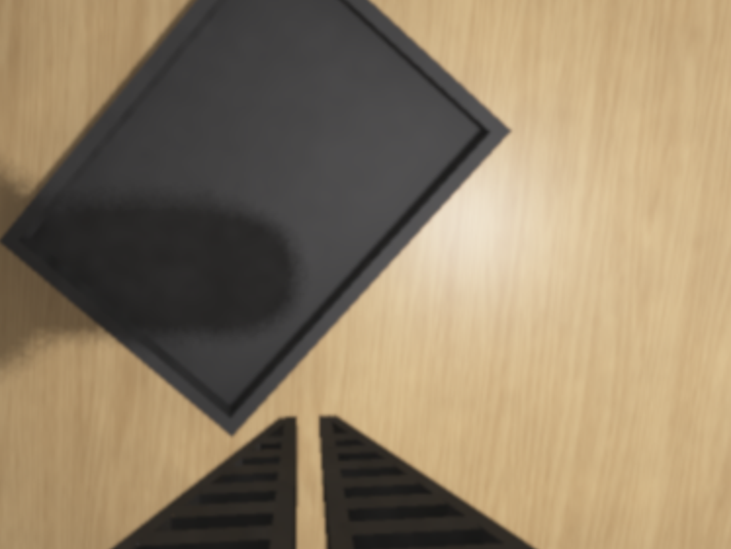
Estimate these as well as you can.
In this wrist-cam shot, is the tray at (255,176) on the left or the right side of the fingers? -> left
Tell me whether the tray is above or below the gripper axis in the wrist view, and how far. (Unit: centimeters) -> up 6.9
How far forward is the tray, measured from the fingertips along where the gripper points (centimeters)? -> 15.5
